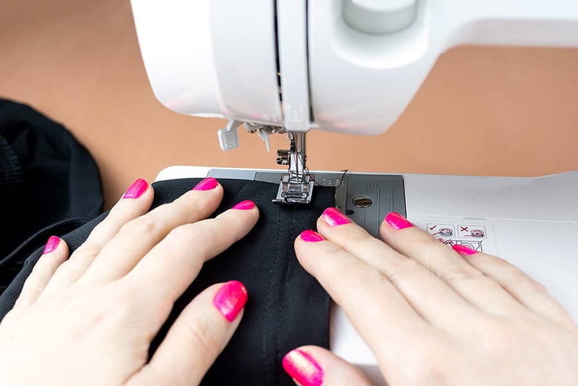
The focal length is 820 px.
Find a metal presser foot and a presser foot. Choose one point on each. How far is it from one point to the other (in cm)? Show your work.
Metal presser foot: at (296, 174), depth ≈ 37.6 cm
Presser foot: at (295, 190), depth ≈ 37.5 cm
Offset in the image plane ≈ 0.7 cm
Depth offset = 37.6 - 37.5 = 0.1 cm
Distance = √(offset in the image plane² + depth offset²) = √(0.7² + 0.1²) = 0.7 cm
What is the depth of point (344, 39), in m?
0.305
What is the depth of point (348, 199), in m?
0.388
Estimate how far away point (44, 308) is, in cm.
31.3
